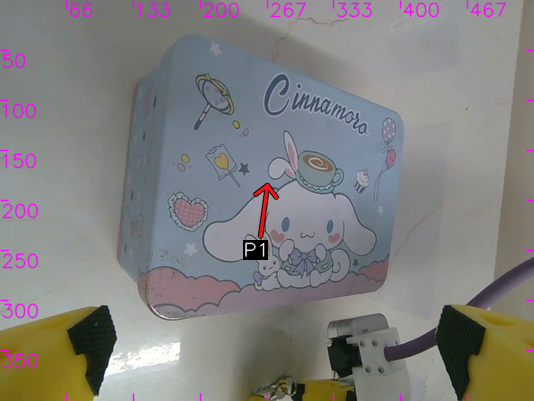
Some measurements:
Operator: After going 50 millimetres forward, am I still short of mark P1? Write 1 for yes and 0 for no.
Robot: 1
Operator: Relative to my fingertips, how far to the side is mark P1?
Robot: The left/right gap between the gripper fingers and mark P1 measures 2 millimetres to the left.
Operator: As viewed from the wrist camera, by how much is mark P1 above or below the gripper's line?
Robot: To line the gripper up with mark P1 in its own frame, it must move 5 millimetres up.
